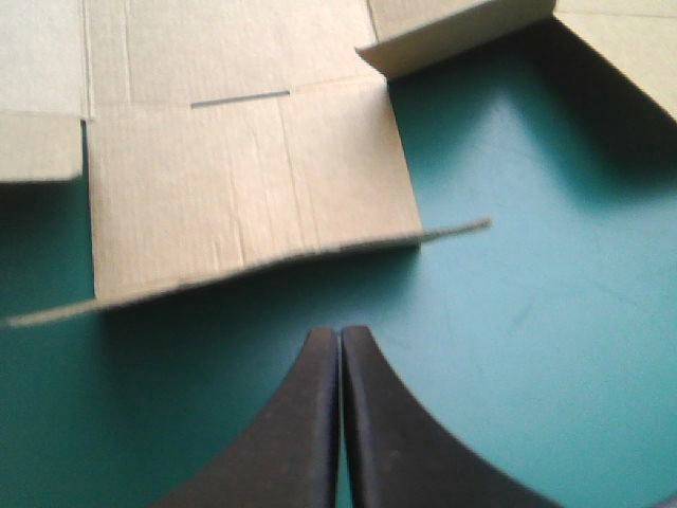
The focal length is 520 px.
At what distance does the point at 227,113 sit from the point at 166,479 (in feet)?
0.637

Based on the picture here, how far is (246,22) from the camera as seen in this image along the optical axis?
324 millimetres

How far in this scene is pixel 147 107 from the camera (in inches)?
11.96

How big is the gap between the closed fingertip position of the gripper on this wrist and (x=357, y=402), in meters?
0.035

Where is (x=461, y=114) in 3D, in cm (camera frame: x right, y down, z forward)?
(7.7, -6.8, 31.6)

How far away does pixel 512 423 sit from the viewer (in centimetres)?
26.3

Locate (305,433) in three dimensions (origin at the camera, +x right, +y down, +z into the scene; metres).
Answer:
(-0.004, 0.030, 0.076)

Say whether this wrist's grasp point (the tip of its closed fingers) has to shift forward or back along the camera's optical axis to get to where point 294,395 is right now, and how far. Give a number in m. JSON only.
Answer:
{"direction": "back", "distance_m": 0.033}

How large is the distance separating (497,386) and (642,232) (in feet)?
0.409

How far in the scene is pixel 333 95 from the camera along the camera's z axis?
31.1 centimetres

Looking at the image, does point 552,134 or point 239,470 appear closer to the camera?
point 239,470

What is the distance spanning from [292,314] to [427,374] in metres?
0.076

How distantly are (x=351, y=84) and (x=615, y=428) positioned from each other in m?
0.233

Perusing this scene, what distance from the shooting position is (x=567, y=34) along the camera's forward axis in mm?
337

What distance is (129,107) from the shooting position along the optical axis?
303 millimetres

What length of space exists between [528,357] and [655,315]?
0.248 feet

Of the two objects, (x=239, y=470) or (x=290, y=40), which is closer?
(x=239, y=470)

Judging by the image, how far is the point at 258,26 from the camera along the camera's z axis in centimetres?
32.3

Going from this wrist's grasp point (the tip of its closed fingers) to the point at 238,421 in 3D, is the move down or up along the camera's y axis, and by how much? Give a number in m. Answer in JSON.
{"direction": "down", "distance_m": 0.063}

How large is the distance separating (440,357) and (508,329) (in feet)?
0.132

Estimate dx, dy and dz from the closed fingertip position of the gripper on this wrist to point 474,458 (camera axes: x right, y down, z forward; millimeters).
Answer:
(16, -2, -52)

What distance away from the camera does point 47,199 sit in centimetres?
28.5

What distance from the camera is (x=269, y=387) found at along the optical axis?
26.2cm

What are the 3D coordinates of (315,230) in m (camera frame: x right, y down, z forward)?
(-0.010, 0.001, 0.287)

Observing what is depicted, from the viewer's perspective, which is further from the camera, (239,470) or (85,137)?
(85,137)
